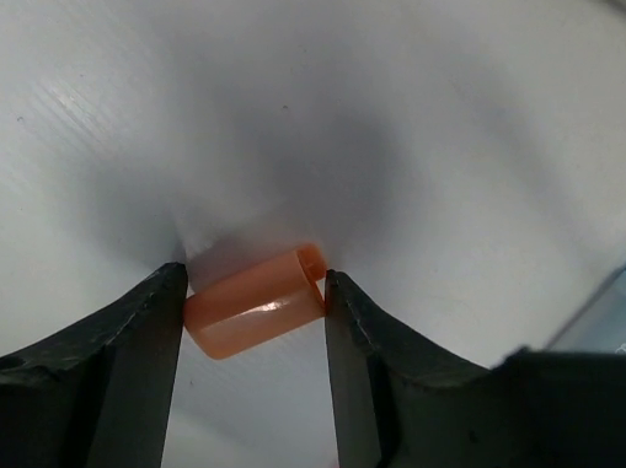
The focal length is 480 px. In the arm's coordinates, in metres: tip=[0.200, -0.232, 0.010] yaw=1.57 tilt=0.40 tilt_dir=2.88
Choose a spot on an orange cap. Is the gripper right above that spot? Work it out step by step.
Orange cap: at (268, 300)
Going straight down, the gripper lands at: (253, 279)
Error right in the picture ≈ 0.003 m
Error up in the picture ≈ 0.001 m
Picture right, in the arm's axes = (cos(yaw), sin(yaw)) = (cos(1.57), sin(1.57)) = (0.001, 1.000)
Picture up, in the arm's axes = (-sin(yaw), cos(yaw)) = (-1.000, 0.001)
Move = error right * picture right + error up * picture up = 0.003 * (0.001, 1.000) + 0.001 * (-1.000, 0.001) = (-0.001, 0.003) m
Goal = tip + move = (0.200, -0.232) + (-0.001, 0.003) = (0.199, -0.229) m
Distance to move = sqrt((-0.001)^2 + 0.003^2) = 0.003 m
Lined up (within 0.02 m)? 0.003 < 0.02, so yes
